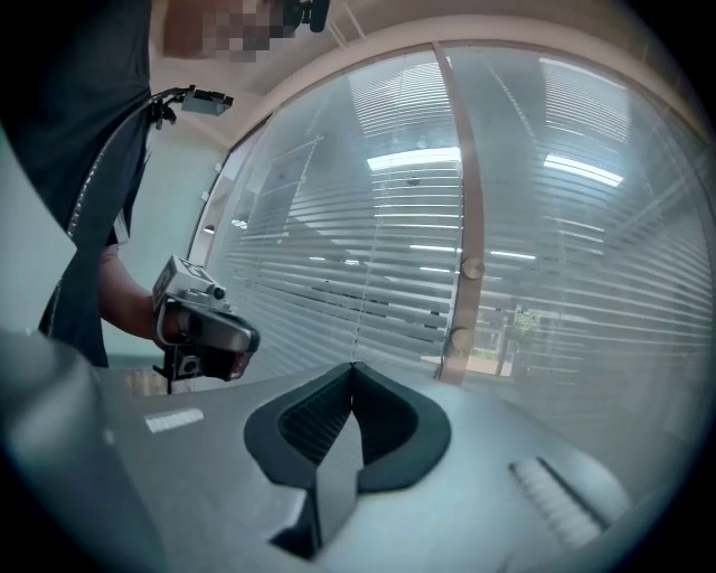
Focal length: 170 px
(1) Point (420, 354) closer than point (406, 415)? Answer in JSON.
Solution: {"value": false}
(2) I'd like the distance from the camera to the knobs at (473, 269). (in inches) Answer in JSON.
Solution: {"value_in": 8.8}
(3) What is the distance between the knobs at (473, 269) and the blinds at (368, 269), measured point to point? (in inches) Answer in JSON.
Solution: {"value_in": 7.3}
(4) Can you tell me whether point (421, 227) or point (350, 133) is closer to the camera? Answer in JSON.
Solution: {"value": "point (421, 227)"}
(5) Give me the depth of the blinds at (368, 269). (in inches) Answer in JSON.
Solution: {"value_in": 13.0}
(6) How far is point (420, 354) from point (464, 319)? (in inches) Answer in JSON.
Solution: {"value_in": 3.5}
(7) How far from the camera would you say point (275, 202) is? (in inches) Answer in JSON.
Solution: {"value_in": 21.2}
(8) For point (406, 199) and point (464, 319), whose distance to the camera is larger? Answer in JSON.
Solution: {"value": "point (406, 199)"}
